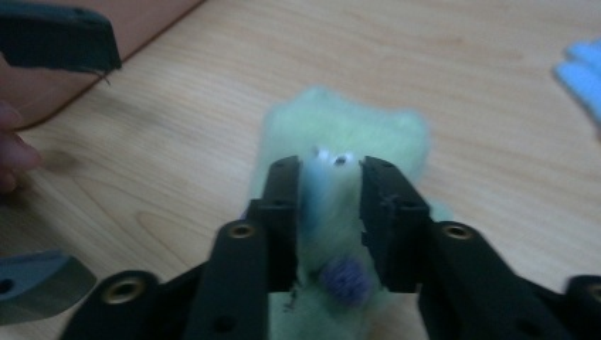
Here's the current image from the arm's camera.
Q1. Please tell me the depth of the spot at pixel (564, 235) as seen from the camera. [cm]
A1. roughly 14.5 cm

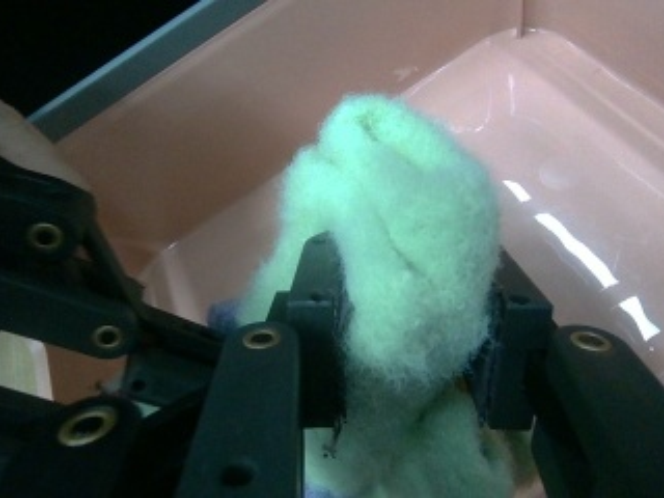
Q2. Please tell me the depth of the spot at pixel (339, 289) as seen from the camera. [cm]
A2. roughly 7.7 cm

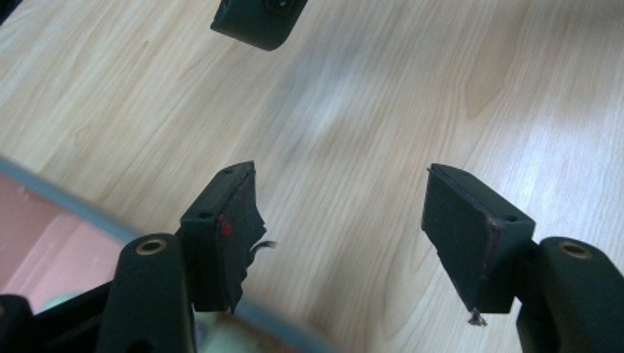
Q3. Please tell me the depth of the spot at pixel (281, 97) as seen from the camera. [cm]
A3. roughly 24.4 cm

